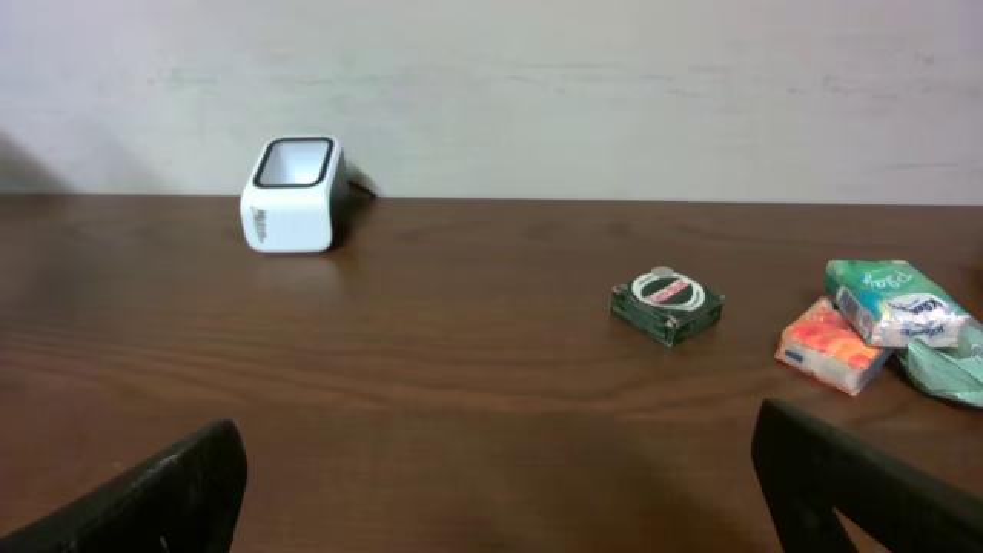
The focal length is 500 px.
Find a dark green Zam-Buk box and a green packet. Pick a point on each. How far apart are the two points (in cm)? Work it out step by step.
Dark green Zam-Buk box: at (664, 301), depth ≈ 38.6 cm
Green packet: at (943, 369), depth ≈ 31.4 cm
Gap across the image ≈ 15.9 cm
Depth gap = 38.6 − 31.4 = 7.2 cm
Distance = √(gap across the image² + depth gap²) = √(15.9² + 7.2²) = 17.5 cm
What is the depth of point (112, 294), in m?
0.450
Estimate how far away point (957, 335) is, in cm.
31.4
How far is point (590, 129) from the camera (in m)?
0.573
